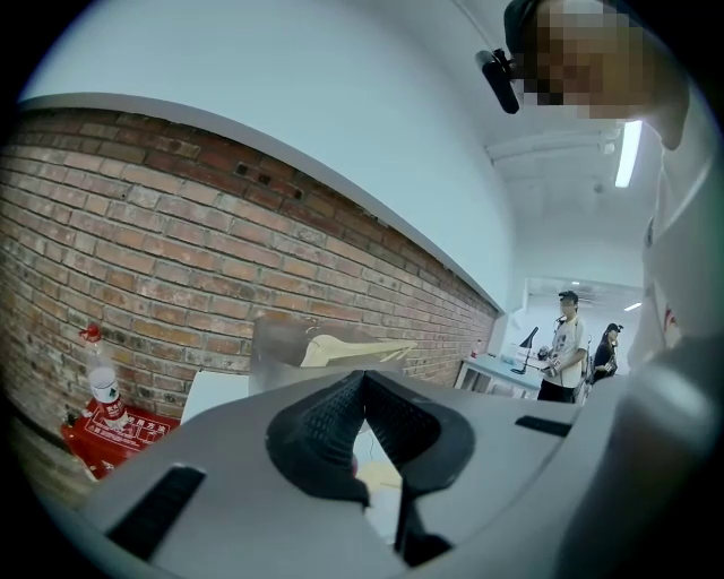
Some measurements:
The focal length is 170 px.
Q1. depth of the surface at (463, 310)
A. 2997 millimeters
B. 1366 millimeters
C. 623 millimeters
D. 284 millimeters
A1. B

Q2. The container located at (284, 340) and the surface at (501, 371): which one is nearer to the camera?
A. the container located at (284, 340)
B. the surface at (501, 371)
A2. A

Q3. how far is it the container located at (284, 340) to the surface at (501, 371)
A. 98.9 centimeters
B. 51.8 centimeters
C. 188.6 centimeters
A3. C

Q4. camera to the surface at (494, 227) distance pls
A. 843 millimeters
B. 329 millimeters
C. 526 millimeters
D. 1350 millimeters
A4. D

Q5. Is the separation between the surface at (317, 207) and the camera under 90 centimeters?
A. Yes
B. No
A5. A

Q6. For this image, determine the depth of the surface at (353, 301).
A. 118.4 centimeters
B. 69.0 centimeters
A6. B

